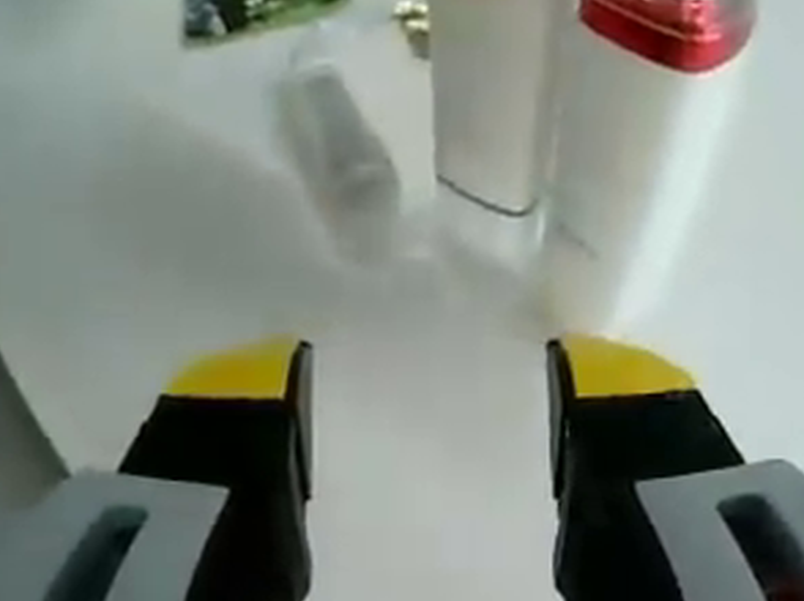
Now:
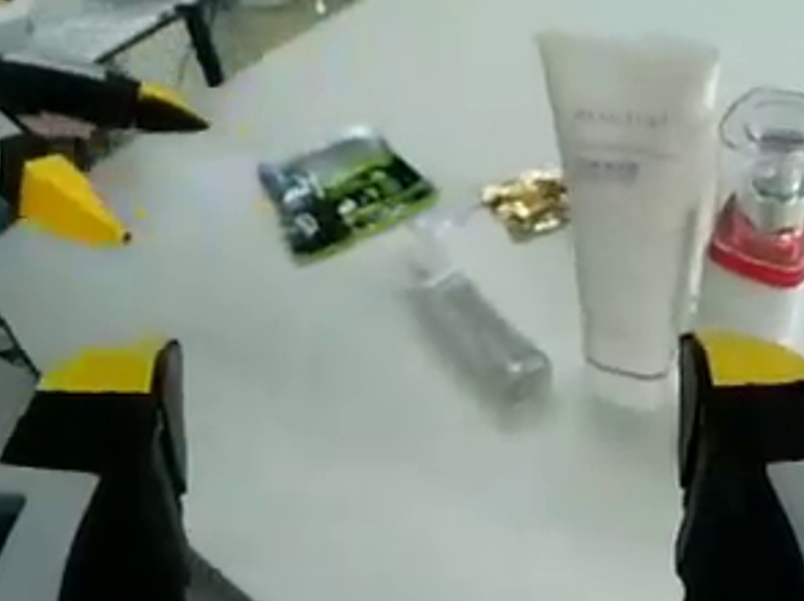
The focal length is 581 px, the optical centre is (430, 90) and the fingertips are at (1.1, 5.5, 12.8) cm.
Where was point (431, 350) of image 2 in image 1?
[282, 144]
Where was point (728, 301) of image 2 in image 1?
[604, 90]
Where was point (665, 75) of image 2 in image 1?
out of view
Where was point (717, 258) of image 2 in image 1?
[592, 16]
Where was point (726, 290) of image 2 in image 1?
[601, 69]
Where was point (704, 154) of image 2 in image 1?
out of view
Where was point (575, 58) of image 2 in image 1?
out of view
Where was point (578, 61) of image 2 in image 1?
out of view
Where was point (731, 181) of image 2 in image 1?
out of view
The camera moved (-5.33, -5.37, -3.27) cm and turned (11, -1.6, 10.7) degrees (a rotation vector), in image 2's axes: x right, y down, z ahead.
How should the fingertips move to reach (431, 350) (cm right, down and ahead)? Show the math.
Same point in image 1: (282, 144)
Lens distortion: significant, but it mostly cancels in the depth
Without the rotation = (282, 144) rotated by (-11, 1.6, -10.7) degrees = (317, 285)
Parallax in x = 317 - 431 = -114 px
Pixels from centre = 317 - 430 = -113 px
Depth = (focal length × move right - pixels from centre × move ahead) / parallax = (581 × (-5.33) - (-113) × (-3.27)) / (-114) = (-3096.73 - 369.51) / (-114) = -3466.24 / (-114) = 30.4 cm
Right of the camera ≈ 0.1 cm
Down from the camera ≈ 14.7 cm
Offset = (right, down, depth) - fingertips = (0.1, 14.7, 30.4) - (1.1, 5.5, 12.8) = (-1.0, 9.2, 17.6) cm
Is that point where the fingertips would close? no
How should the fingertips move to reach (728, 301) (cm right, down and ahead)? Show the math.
Same point in image 1: (604, 90)
Lens distortion: too large to triangulate
Depth ≈ 16.3 cm
Right of the camera ≈ 9.8 cm
Down from the camera ≈ 6.9 cm
Offset = (right, down, depth) - fingertips = (9.8, 6.9, 16.3) - (1.1, 5.5, 12.8) = (8.7, 1.4, 3.5) cm
Is that point where the fingertips would close? no
